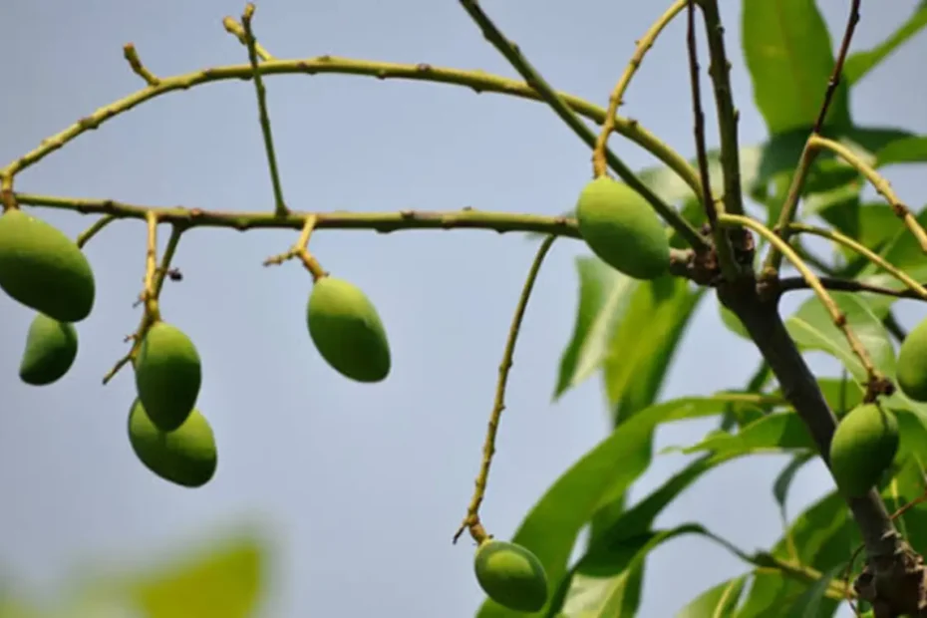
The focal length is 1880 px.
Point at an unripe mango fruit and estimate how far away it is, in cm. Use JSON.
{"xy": [348, 330], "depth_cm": 98.9}
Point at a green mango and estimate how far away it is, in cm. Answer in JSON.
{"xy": [167, 375], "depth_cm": 98.0}
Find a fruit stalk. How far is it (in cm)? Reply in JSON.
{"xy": [501, 398], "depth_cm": 114.4}
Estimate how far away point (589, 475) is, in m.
1.533
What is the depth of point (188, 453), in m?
1.020
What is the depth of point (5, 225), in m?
0.962
